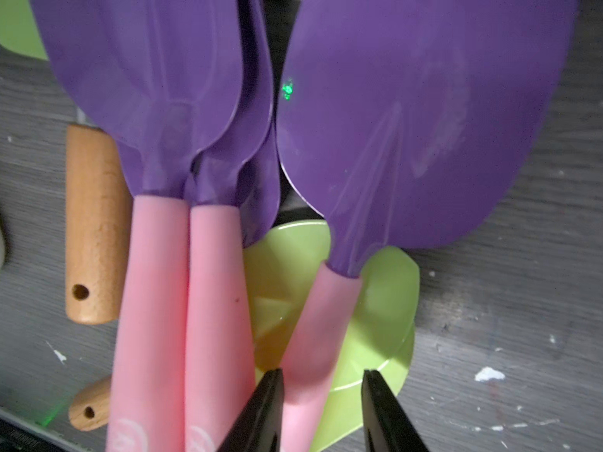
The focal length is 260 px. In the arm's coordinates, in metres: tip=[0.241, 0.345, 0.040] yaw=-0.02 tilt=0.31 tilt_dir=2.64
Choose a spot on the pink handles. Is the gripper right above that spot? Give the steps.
Pink handles: at (146, 321)
Going straight down, the gripper lands at: (330, 382)
Error right in the image ≈ -0.059 m
Error up in the image ≈ 0.025 m
Image right, in the arm's axes = (cos(yaw), sin(yaw)) = (cos(-0.02), sin(-0.02)) = (1.000, -0.020)
Image up, in the arm's axes = (-sin(yaw), cos(yaw)) = (0.020, 1.000)
Move = error right * image right + error up * image up = -0.059 * (1.000, -0.020) + 0.025 * (0.020, 1.000) = (-0.058, 0.026) m
Target = tip + move = (0.241, 0.345) + (-0.058, 0.026) = (0.183, 0.371) m
Length of the move = sqrt((-0.058)^2 + 0.026^2) = 0.064 m
Lined up (within 0.02 m)? 0.064 >= 0.02, so no
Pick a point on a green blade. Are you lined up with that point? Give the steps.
Green blade: at (388, 305)
Going straight down, the gripper lands at: (330, 382)
Error right in the image ≈ 0.018 m
Error up in the image ≈ 0.022 m
Image right, in the arm's axes = (cos(yaw), sin(yaw)) = (cos(-0.02), sin(-0.02)) = (1.000, -0.020)
Image up, in the arm's axes = (-sin(yaw), cos(yaw)) = (0.020, 1.000)
Move = error right * image right + error up * image up = 0.018 * (1.000, -0.020) + 0.022 * (0.020, 1.000) = (0.018, 0.022) m
Target = tip + move = (0.241, 0.345) + (0.018, 0.022) = (0.259, 0.367) m
Length of the move = sqrt(0.018^2 + 0.022^2) = 0.028 m
Lined up (within 0.02 m)? 0.028 >= 0.02, so no
